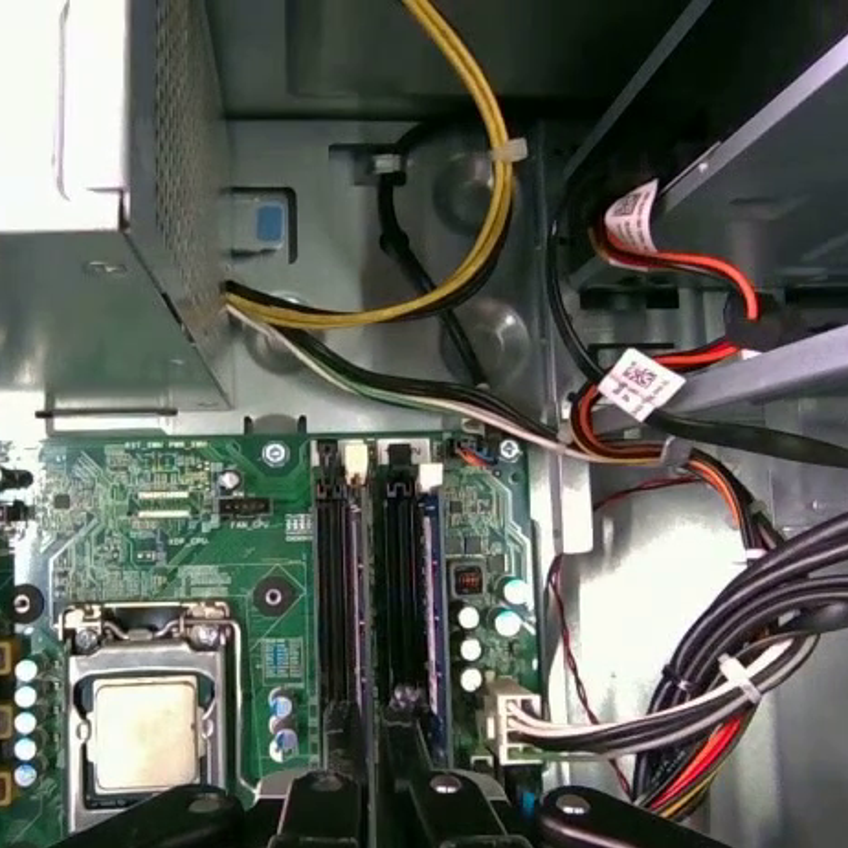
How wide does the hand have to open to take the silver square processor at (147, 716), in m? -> 0.031 metres
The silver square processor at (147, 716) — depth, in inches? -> 8.3 inches
